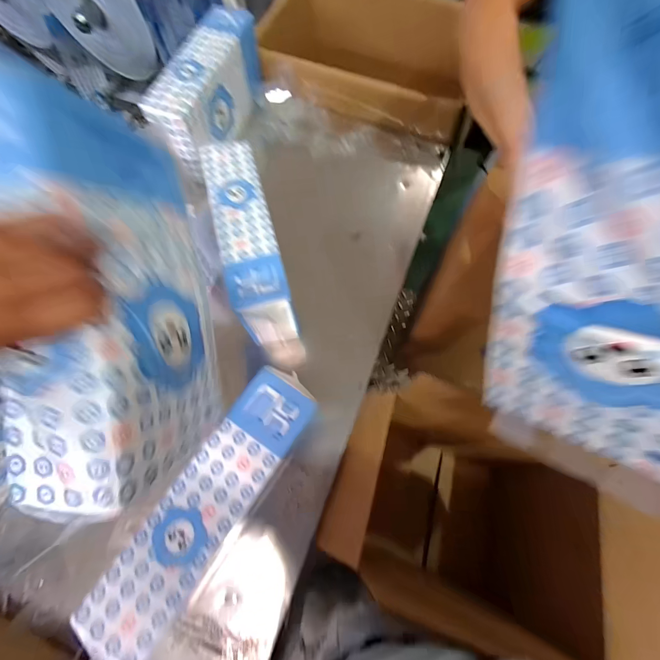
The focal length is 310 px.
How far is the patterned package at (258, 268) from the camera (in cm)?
55.8
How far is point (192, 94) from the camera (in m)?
0.633
